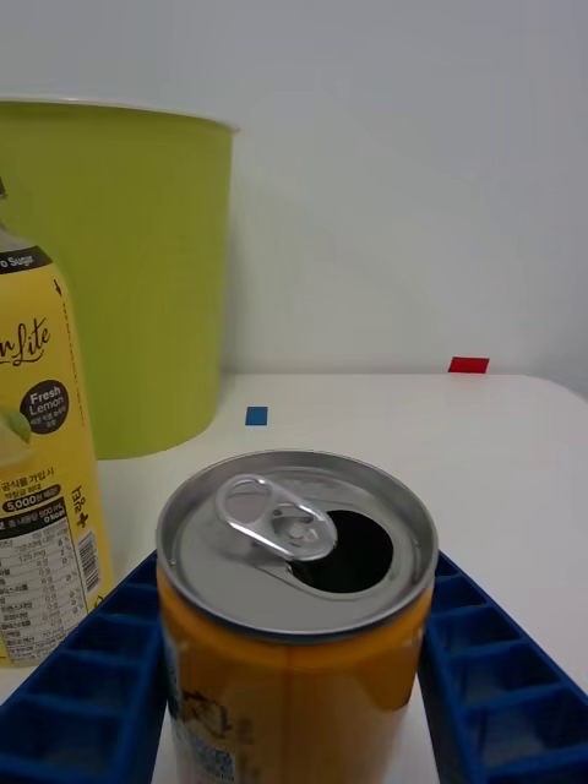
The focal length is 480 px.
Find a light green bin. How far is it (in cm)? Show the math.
Pixel: (140, 227)
Edges: (115, 108), (115, 457)
Size in pixels = 457 - 108 = 349 px
Real size: about 23.0 cm
Distance from the camera = focal length * real size / size in pixels = 480 * 23.0 / 349 = 31.6 cm
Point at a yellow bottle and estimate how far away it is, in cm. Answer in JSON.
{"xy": [54, 548], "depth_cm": 18.5}
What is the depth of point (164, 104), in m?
0.416
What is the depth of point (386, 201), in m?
0.468
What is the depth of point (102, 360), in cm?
32.5
